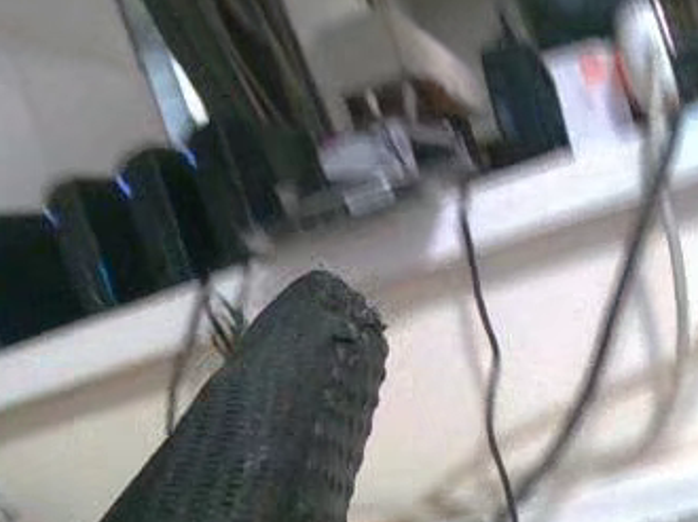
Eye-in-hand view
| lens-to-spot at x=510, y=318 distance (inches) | 20.7 |
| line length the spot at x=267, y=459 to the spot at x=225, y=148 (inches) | 21.7 |
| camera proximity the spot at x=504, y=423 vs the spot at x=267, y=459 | spot at x=267, y=459 |
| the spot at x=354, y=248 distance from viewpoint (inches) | 20.8 |
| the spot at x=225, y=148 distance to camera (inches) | 23.9 |
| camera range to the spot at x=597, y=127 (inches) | 20.8 |
